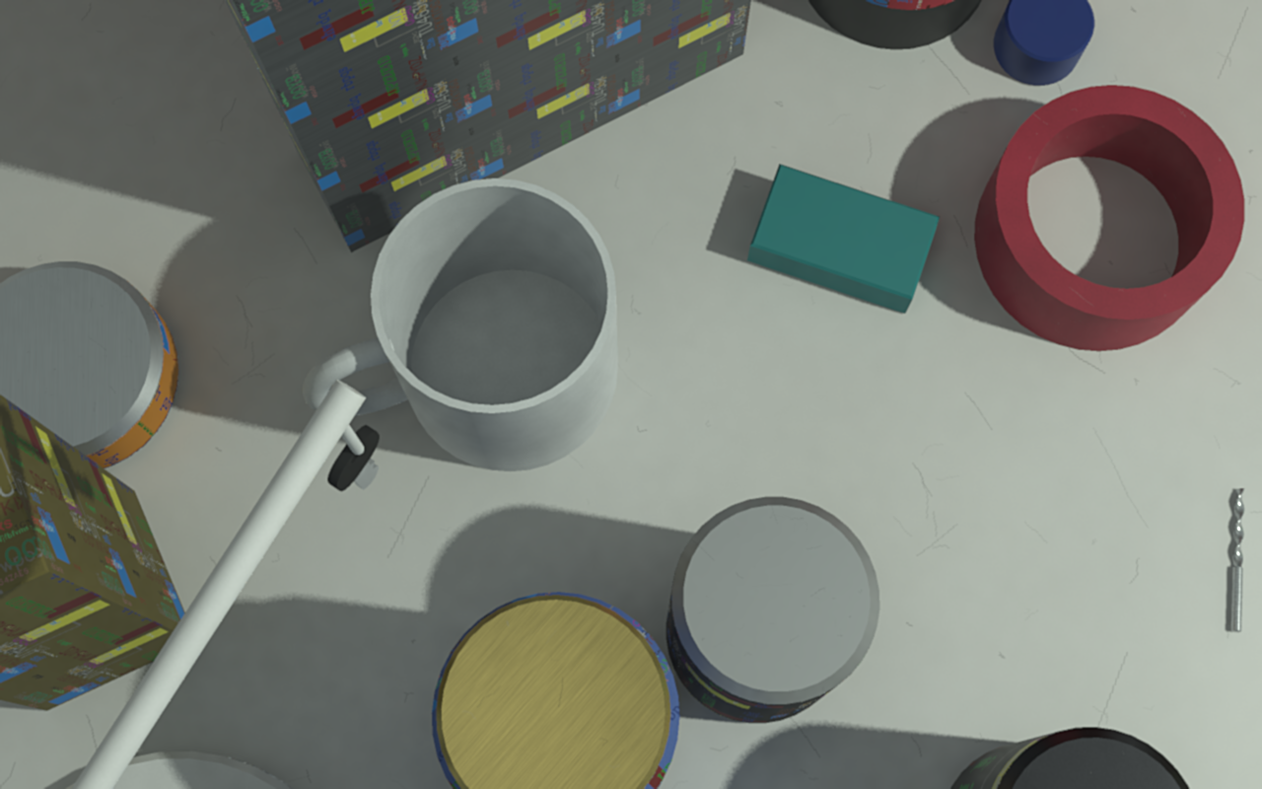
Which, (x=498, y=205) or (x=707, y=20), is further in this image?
(x=707, y=20)

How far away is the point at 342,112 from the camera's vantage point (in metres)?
0.653

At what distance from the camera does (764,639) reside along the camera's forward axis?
24.81 inches

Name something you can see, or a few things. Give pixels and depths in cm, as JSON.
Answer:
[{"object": "cylinder", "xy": [1042, 38], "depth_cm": 77.5}]

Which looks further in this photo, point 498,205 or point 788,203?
point 788,203

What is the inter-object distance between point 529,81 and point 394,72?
81mm

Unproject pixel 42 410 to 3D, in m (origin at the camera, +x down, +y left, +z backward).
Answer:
(0.007, 0.238, -0.727)

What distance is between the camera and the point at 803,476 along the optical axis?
75.7 centimetres

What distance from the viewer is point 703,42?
0.767 m

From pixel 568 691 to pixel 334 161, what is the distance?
227mm

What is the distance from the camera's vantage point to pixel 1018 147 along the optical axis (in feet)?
2.432

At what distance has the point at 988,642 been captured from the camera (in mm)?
740

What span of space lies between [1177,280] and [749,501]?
0.702ft

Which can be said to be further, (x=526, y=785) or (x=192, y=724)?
(x=192, y=724)

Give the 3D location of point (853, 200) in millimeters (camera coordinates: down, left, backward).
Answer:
(-82, -94, -763)

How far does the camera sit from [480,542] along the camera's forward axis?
29.51 inches

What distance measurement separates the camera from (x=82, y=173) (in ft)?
2.590

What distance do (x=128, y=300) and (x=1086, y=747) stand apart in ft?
1.360
